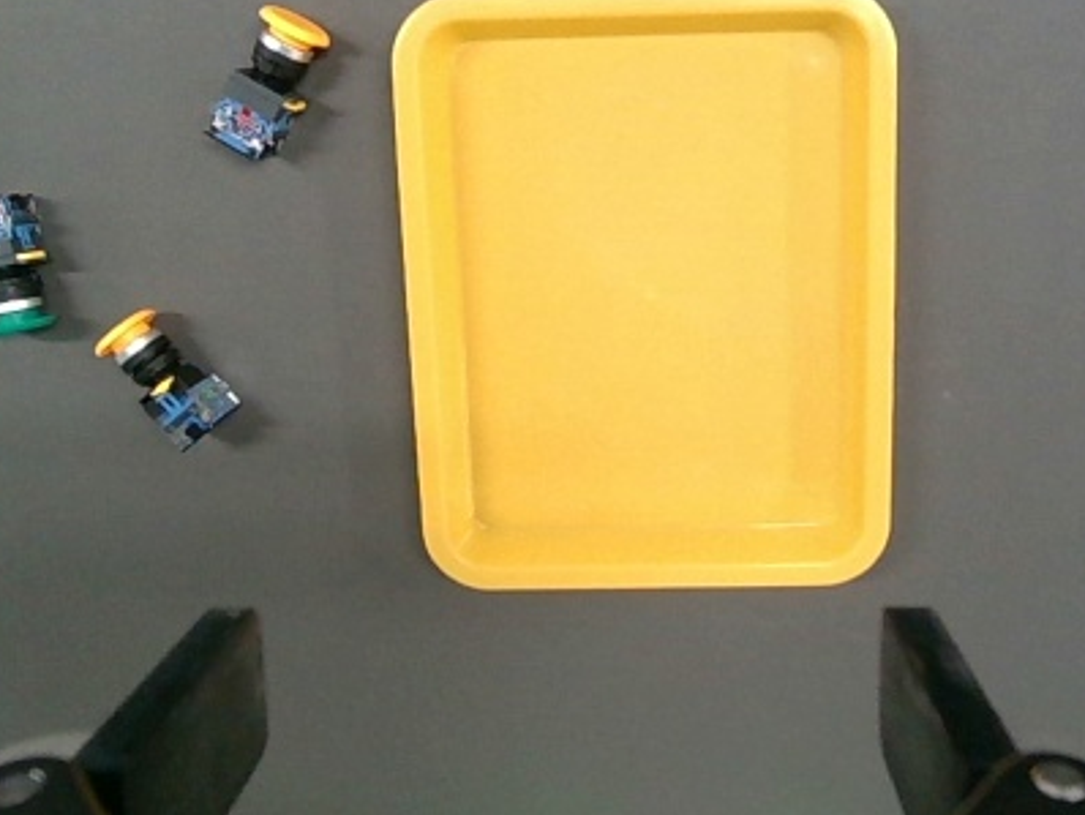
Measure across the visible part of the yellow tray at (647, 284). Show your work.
Real size ≈ 26.6 cm
Edges: (407, 290), (895, 284)
Size in pixels = √((895 − 407)² + (290 − 284)²) = 488 px
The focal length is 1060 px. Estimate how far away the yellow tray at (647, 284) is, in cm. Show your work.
Distance = focal length × real size ÷ size in pixels = 1060 × 26.6 ÷ 488 = 57.8 cm
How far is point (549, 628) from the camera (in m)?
0.645
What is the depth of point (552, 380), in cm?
61.4
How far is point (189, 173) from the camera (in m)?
0.605
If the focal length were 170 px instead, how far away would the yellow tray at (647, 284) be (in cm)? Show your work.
Distance = focal length × real size ÷ size in pixels = 170 × 26.6 ÷ 488 = 9.3 cm
